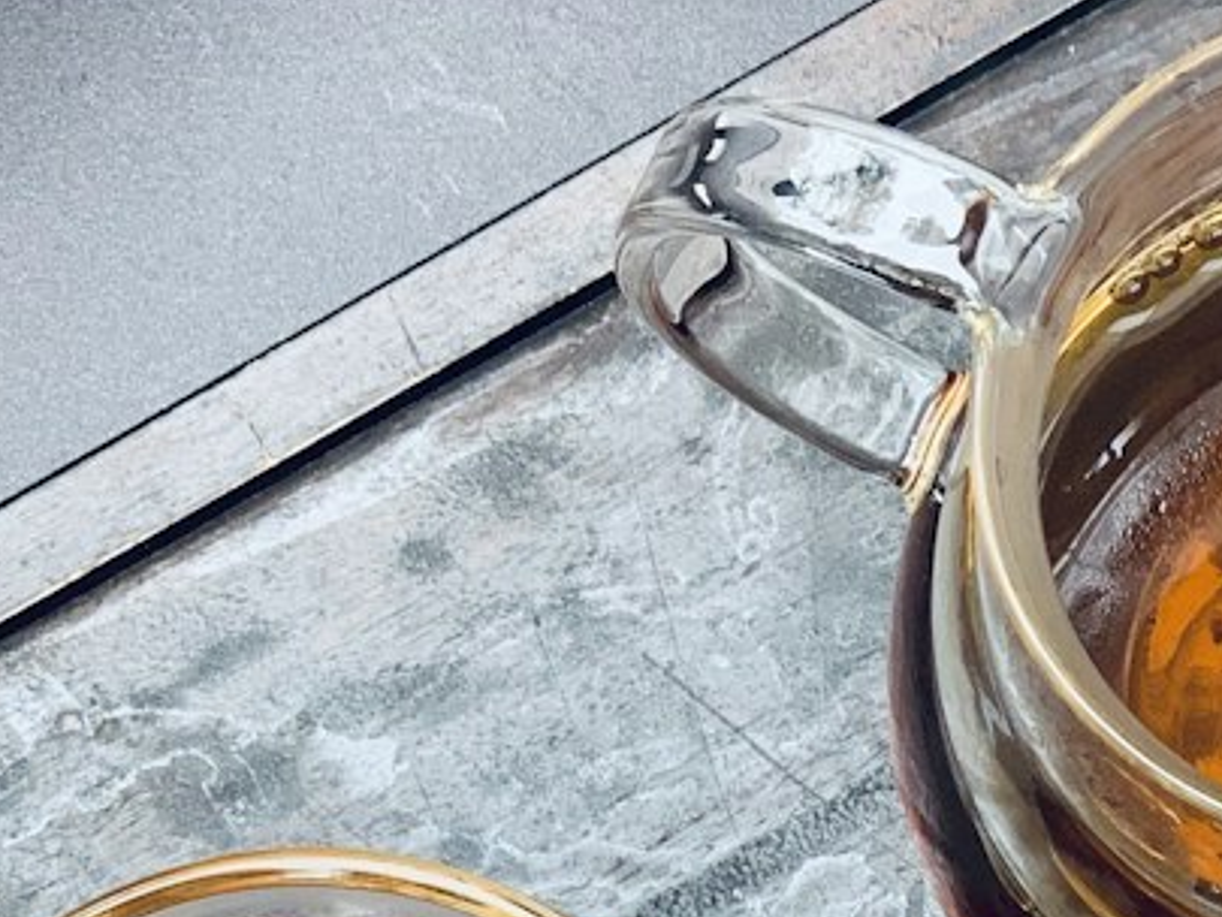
Q: Determine the physical width of the glass mug handle near [828, 266]. Answer in a sentence.
A: The estimated width of the glass mug handle near [828, 266] is 3.1 cm.
